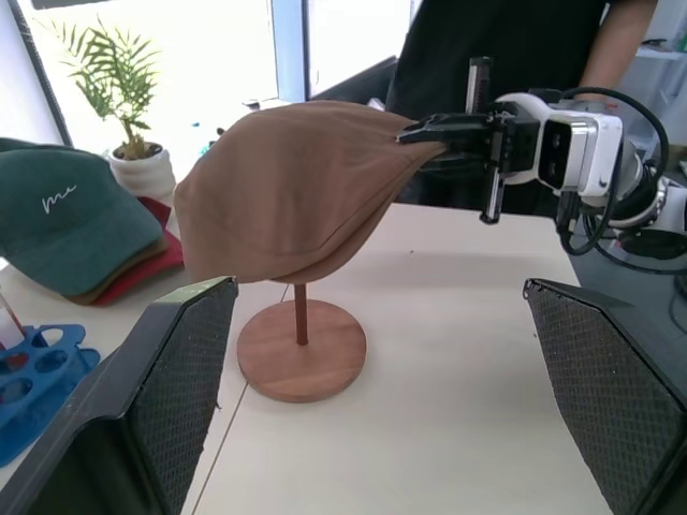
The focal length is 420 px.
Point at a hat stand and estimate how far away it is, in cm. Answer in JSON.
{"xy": [302, 348], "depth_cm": 45.5}
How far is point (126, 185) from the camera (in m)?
0.70
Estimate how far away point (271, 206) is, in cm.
30.6
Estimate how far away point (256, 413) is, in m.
0.40
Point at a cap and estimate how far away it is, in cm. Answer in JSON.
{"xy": [295, 182], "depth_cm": 30.6}
